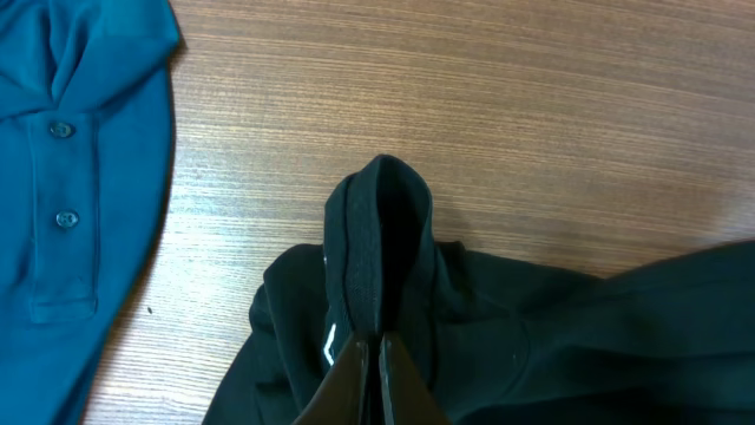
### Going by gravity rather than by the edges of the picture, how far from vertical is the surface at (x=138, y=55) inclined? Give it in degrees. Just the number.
80

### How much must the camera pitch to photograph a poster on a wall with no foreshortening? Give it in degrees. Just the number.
81

